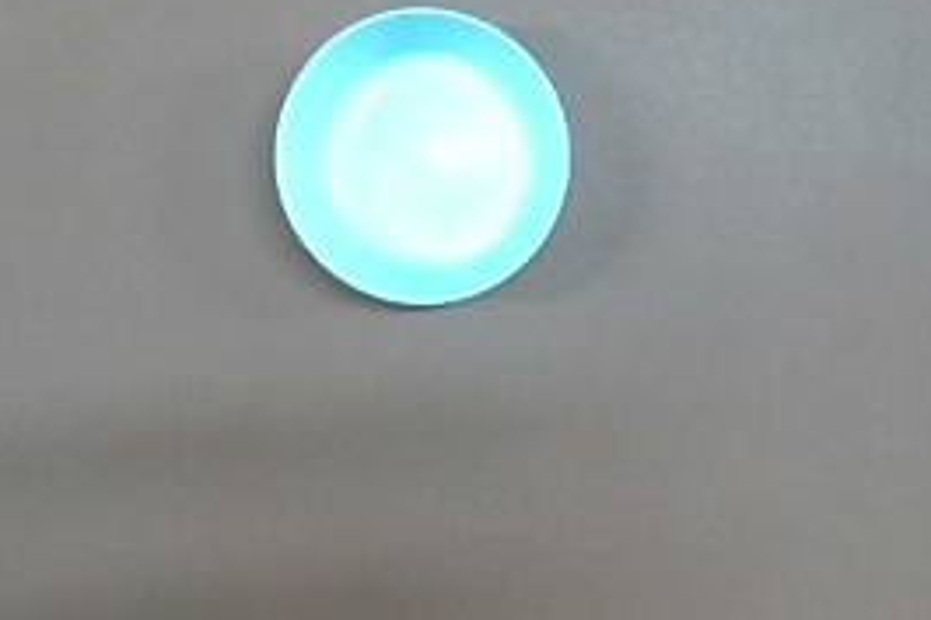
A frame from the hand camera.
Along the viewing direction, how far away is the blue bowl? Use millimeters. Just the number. 585
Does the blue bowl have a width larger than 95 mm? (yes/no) yes
